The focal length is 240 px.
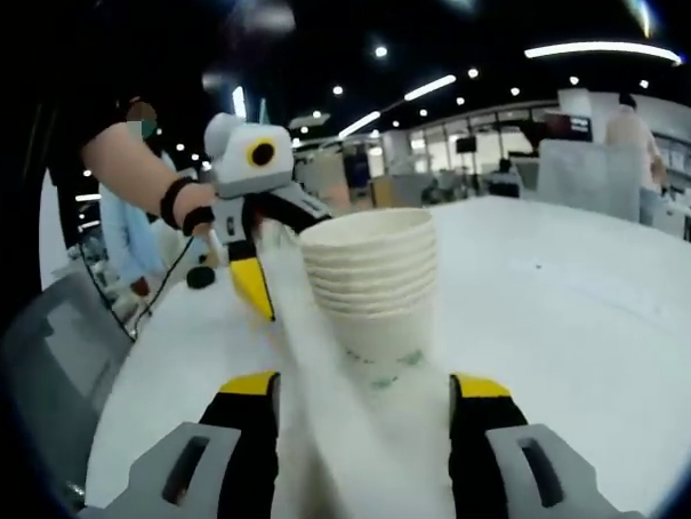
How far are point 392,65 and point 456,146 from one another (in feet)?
6.266

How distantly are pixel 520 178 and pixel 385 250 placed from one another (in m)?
2.118

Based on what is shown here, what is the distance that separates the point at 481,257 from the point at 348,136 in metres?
5.764

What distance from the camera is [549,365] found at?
11.9 cm

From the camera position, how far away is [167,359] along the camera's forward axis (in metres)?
0.217

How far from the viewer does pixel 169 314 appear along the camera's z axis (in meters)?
0.343

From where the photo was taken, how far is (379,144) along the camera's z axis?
16.721 feet

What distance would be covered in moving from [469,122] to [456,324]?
5.731 meters

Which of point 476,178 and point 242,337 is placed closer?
point 242,337

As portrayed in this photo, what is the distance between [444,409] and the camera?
12.1 cm

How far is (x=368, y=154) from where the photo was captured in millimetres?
5212

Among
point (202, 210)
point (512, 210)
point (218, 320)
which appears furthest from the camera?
point (512, 210)

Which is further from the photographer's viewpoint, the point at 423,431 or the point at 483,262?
the point at 483,262

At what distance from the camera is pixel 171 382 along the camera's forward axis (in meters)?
0.178

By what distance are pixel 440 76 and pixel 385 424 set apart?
483.4 cm

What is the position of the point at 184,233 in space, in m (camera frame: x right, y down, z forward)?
(-0.171, -0.029, 0.215)

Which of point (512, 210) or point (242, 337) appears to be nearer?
point (242, 337)

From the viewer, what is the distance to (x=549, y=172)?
0.629 m

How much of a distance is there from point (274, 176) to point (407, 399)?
218 millimetres

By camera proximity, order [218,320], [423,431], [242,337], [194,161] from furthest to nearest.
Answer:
[194,161] > [218,320] > [242,337] > [423,431]

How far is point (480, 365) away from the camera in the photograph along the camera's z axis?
5.77 inches

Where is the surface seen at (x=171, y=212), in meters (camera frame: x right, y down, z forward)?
(-0.208, -0.058, 0.232)

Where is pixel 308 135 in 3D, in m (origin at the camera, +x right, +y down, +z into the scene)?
(-0.924, -3.014, 5.319)
